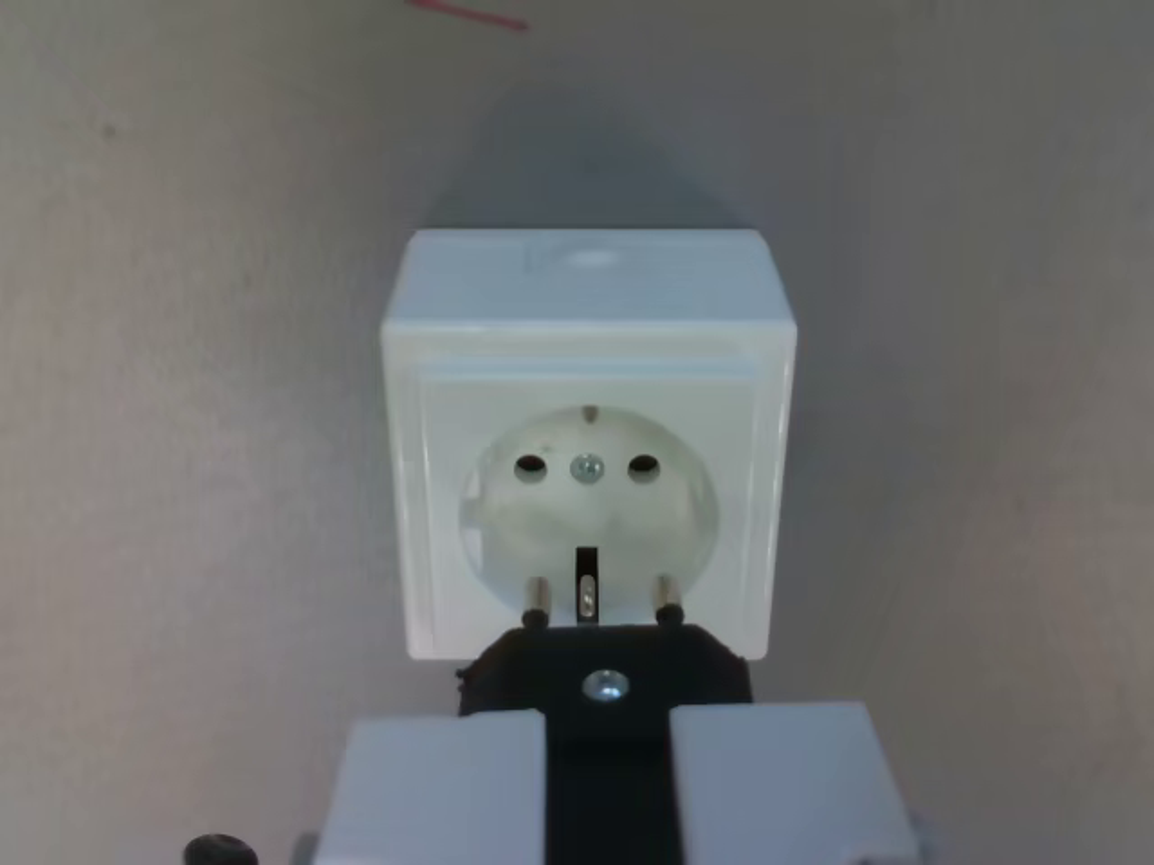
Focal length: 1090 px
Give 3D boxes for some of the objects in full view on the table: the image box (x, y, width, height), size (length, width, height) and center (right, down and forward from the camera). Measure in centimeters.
white power socket: [382, 229, 413, 431], [5.9, 5.9, 5.2], [0.2, -0.1, 18.9] cm

